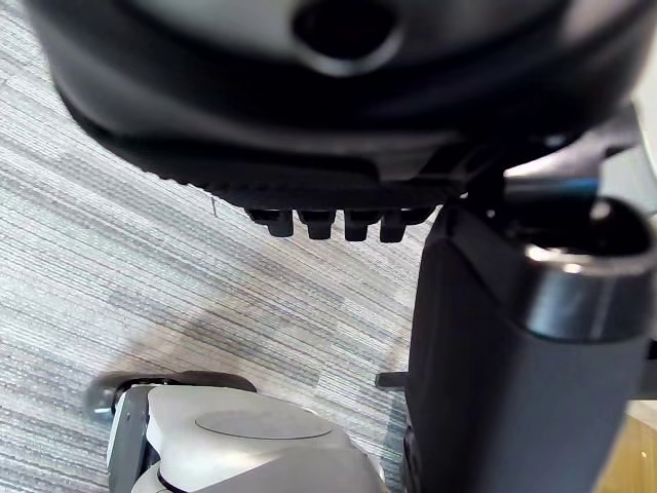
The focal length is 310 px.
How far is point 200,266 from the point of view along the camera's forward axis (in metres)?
0.43

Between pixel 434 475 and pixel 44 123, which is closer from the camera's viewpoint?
pixel 434 475

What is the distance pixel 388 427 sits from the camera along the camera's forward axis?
0.49 metres

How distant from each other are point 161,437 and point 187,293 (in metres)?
0.30

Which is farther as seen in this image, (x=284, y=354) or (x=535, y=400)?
(x=284, y=354)

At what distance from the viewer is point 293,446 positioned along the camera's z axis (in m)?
0.13

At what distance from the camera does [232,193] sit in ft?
0.23

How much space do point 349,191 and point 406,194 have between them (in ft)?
0.04

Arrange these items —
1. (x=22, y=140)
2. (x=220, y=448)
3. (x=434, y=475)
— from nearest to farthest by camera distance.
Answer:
(x=434, y=475) < (x=220, y=448) < (x=22, y=140)

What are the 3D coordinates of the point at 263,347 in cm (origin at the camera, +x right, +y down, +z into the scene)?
(-11.3, 12.2, 43.7)

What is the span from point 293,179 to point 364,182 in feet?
0.05

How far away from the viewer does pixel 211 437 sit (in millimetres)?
128

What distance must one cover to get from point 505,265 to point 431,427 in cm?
3.7

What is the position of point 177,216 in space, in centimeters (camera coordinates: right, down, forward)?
(-23.2, -6.5, 42.9)

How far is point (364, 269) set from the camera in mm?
544

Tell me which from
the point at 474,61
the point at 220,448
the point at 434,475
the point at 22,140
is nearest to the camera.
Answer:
the point at 474,61

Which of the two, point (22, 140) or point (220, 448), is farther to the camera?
point (22, 140)

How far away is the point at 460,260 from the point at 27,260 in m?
0.49

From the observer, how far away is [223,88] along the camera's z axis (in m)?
0.04

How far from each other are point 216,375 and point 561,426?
0.43 metres

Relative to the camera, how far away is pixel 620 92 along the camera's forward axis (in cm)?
4.2

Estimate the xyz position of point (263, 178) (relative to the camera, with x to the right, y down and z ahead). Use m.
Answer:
(-0.016, -0.017, 0.060)

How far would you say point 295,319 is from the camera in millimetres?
467
